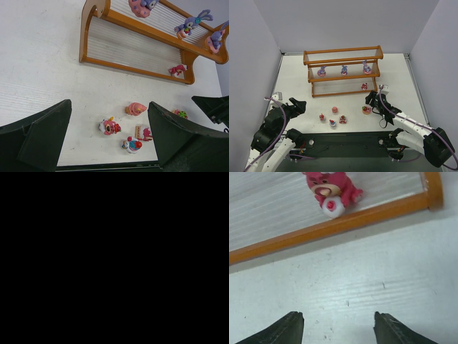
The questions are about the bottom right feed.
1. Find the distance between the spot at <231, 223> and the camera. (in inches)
12.0 in
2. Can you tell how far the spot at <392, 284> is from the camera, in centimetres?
20.9 cm
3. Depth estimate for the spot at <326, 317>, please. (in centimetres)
22.4 cm
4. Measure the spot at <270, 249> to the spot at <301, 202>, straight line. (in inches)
2.7 in
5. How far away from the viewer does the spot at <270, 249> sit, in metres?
0.240 m
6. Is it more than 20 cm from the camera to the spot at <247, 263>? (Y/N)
Y
